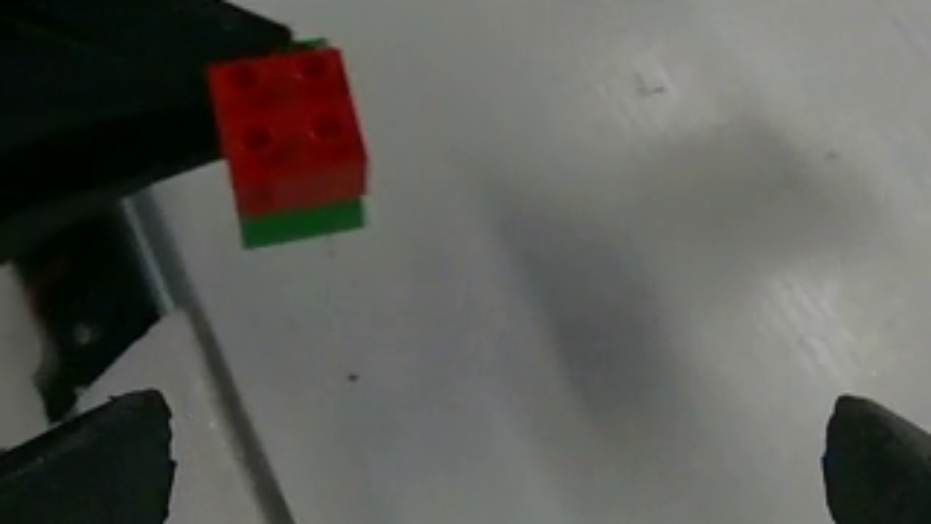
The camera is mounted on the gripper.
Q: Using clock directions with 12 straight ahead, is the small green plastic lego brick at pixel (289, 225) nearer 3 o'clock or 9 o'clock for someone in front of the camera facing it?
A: 3 o'clock.
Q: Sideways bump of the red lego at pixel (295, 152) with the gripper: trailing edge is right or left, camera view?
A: Right.
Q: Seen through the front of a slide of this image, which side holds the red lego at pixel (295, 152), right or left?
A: Left.
